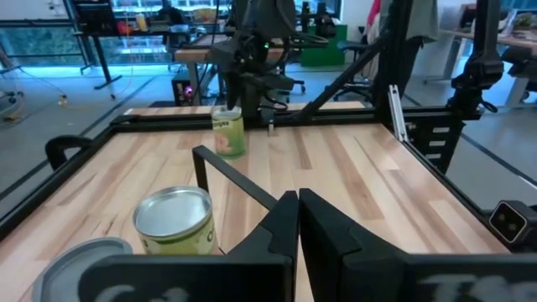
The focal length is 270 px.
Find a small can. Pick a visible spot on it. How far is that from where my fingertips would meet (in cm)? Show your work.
Where the fingertips would meet: at (296, 201), depth ~ 11.0 cm
Small can: at (172, 217), depth ~ 23.2 cm
Forward = object depth - fingertip depth = 23.2 - 11.0 = 12.2 cm
Right of the fingertips ~ -9.5 cm
Down from the fingertips ~ 3.6 cm
Straight-line distance = sqrt(forward**2 + right**2 + down**2) = sqrt(12.2**2 + (-9.5)**2 + 3.6**2) = 15.9 cm
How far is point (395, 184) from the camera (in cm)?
50.6
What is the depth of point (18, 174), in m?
2.11
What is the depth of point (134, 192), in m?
0.50
